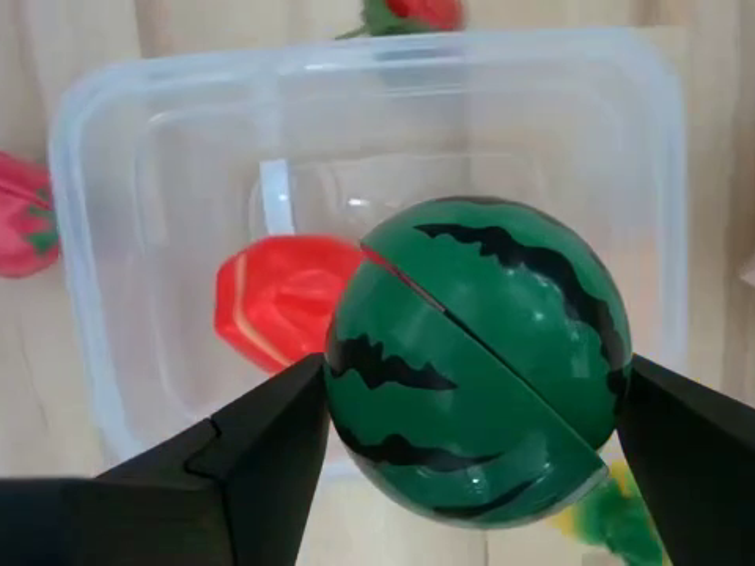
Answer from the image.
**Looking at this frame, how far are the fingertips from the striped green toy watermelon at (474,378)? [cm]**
3.1

